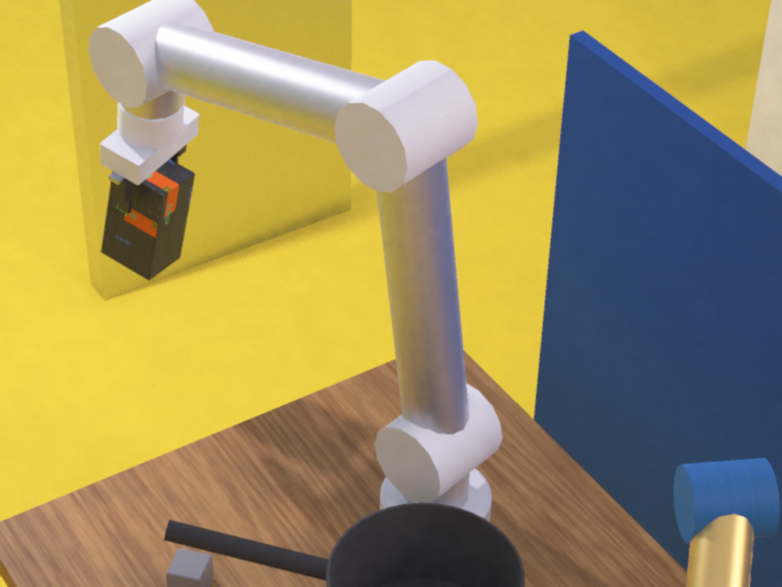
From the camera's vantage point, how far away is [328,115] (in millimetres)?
1777

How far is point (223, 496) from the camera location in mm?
2060

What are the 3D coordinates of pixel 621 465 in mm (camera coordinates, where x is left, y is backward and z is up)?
(-298, -2344, -222)

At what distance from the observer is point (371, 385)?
2.209 metres

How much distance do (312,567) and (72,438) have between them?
156.9 cm

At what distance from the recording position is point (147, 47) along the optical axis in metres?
1.926

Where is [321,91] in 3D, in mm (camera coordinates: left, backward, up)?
(69, -1784, 199)

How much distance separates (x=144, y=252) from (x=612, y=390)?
0.617m

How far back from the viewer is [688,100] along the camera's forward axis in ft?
13.864

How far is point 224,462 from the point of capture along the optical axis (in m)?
2.102

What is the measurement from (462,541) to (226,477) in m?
0.317

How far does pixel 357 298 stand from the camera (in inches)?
143.30

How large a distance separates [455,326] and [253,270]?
187.5 cm

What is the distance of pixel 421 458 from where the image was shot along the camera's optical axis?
1.917m

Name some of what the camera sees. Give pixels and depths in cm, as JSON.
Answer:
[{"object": "box", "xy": [151, 221], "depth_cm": 212.7}]

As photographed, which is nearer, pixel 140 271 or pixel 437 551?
pixel 437 551

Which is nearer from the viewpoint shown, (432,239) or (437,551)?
(432,239)

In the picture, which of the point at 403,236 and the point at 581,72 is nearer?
the point at 403,236
